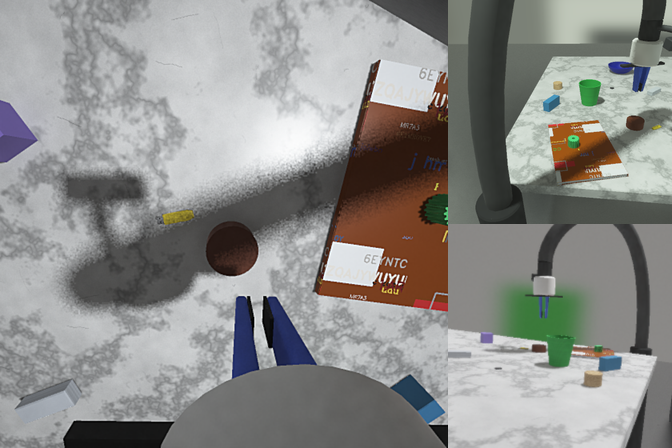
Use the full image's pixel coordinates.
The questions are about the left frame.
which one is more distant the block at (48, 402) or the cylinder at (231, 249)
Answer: The block is the more distant one.
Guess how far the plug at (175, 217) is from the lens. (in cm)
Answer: About 25cm from the camera.
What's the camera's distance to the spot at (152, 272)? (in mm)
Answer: About 268mm from the camera.
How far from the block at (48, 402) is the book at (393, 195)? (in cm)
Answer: Roughly 45cm.
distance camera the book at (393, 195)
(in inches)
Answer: Close to 10in.
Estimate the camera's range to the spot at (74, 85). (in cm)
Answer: It's 22cm away.
